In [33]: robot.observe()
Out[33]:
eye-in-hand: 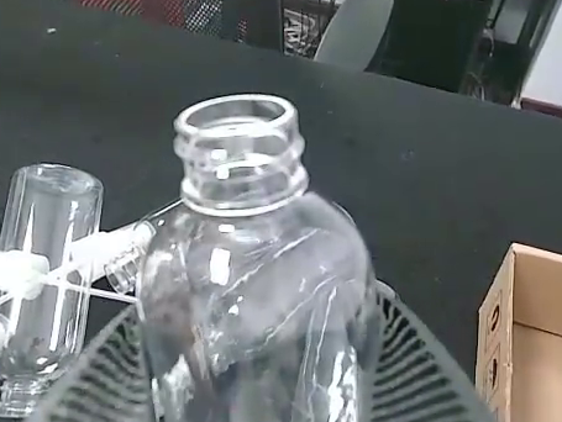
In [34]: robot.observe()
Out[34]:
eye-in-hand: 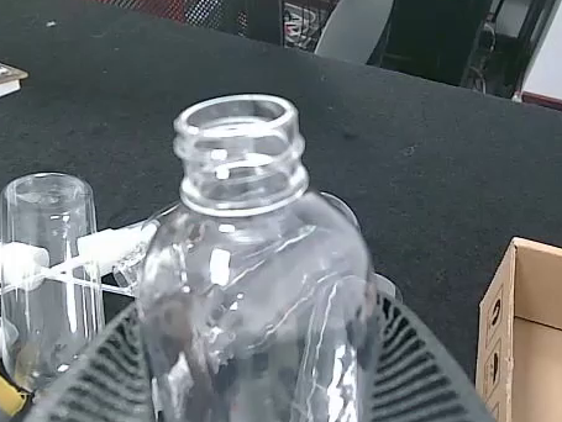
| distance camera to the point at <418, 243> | 314 millimetres |
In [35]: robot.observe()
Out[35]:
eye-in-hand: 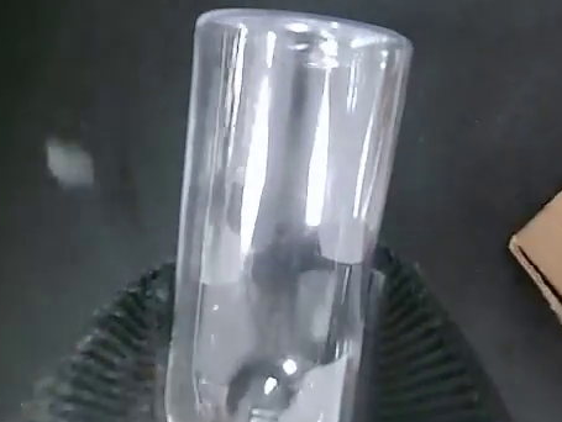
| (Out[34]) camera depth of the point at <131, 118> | 396 millimetres |
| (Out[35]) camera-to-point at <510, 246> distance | 168 millimetres |
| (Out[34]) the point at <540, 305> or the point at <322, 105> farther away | The point at <322, 105> |
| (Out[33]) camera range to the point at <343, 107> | 403 millimetres |
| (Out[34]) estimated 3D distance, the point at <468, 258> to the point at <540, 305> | 46 millimetres |
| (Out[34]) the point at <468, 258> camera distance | 307 millimetres |
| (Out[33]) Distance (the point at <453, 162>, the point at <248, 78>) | 166 millimetres |
